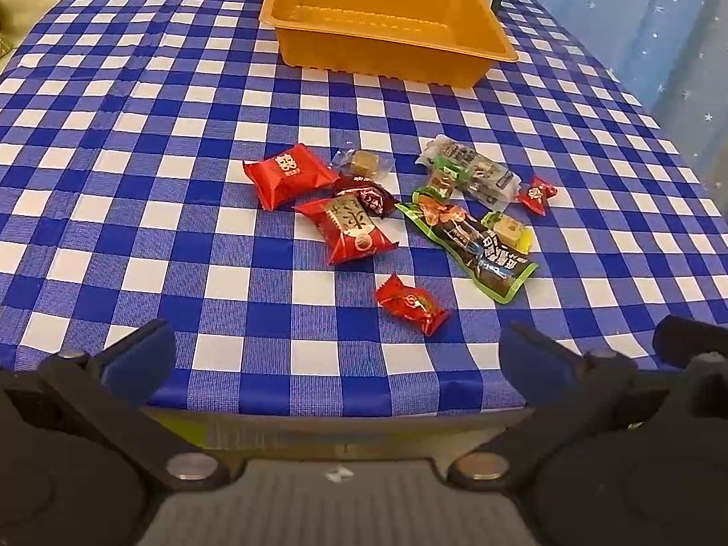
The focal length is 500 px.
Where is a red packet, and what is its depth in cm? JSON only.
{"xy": [349, 231], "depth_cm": 32.6}
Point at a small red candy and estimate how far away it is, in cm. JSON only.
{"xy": [297, 171], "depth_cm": 36.7}
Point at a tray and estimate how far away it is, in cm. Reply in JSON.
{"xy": [416, 9], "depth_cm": 63.3}
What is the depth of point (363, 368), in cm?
27.9
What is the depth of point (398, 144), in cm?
44.7
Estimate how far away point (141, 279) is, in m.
0.31
